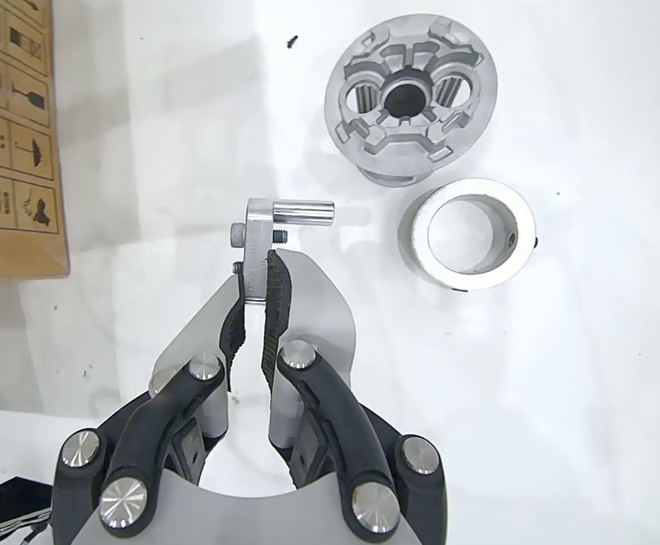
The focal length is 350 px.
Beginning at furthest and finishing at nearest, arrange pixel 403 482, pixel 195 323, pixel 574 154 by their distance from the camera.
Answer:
pixel 574 154, pixel 195 323, pixel 403 482

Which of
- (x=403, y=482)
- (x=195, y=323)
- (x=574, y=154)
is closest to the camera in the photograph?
(x=403, y=482)

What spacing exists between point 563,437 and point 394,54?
18.5 centimetres

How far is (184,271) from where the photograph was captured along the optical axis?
0.197 meters

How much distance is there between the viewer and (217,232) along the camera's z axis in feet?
0.634

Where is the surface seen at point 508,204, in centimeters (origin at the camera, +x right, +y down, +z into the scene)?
(7.9, -3.0, 16.5)

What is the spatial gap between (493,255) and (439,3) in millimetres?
130

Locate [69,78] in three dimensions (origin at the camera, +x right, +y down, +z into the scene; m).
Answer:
(-0.184, -0.139, 0.206)

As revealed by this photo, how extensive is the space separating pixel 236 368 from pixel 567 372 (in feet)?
0.550

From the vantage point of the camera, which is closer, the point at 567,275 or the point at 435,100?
the point at 435,100

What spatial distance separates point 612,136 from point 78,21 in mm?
330

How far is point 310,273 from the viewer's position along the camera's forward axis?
0.113m

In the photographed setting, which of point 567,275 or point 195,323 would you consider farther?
point 567,275

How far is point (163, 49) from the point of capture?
0.641 ft

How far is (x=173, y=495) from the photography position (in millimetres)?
57

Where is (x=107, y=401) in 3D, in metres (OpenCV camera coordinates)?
(-0.153, 0.089, 0.210)

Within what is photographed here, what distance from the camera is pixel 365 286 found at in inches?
7.24

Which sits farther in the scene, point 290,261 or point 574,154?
point 574,154

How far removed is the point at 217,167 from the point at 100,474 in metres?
0.169

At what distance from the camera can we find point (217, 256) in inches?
7.63

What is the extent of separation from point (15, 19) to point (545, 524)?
425mm

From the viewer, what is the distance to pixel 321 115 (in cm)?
18.4

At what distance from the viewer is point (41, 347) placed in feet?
0.717
